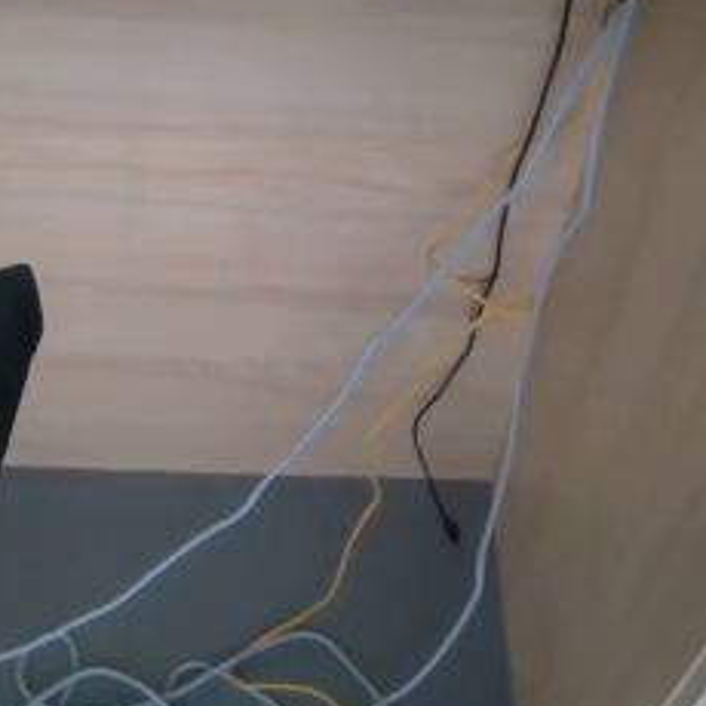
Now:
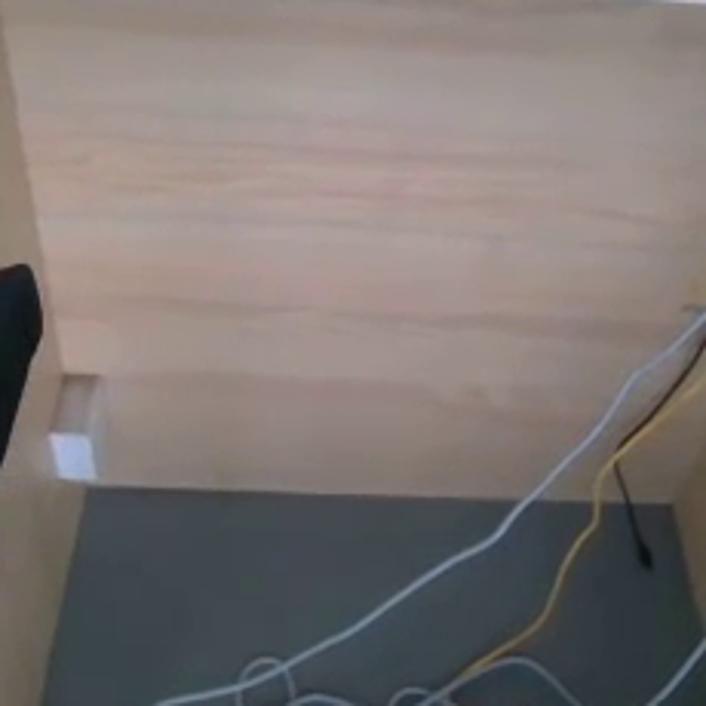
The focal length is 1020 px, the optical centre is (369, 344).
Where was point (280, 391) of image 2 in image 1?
[65, 364]
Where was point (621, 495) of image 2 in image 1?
[421, 471]
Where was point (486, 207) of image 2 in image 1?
[224, 176]
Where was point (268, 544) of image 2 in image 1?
[76, 519]
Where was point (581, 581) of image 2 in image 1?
[383, 558]
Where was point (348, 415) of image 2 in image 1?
[139, 389]
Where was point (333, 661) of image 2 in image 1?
[107, 633]
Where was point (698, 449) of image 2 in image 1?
[499, 426]
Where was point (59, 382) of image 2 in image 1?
out of view
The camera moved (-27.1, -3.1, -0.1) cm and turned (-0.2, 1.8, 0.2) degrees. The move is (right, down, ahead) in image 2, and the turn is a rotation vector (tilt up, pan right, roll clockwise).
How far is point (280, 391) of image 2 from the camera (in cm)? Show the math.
Match in image 1: (65, 364)
Lens distortion: small
Corrected for the turn = (65, 364) rotated by (0.2, -1.8, -0.2) degrees = (30, 362)
Disparity in x = 30 - 280 = -250 px
Pixels from centre = 30 - 369 = -339 px
Depth = (focal length * move right - pixels from centre * move ahead) / disparity = (1020 * (-27.1) - (-339) * (-0.1)) / (-250) = (-27642 - 33.9) / (-250) = -27675.9 / (-250) = 110.7 cm
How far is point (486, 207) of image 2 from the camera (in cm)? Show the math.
Match in image 1: (224, 176)
Lens distortion: small
Corrected for the turn = (224, 176) rotated by (0.2, -1.8, -0.2) degrees = (190, 172)
Disparity in x = 190 - 486 = -296 px
Pixels from centre = 190 - 369 = -179 px
Depth = (focal length * move right - pixels from centre * move ahead) / disparity = (1020 * (-27.1) - (-179) * (-0.1)) / (-296) = (-27642 - 17.9) / (-296) = -27659.9 / (-296) = 93.4 cm
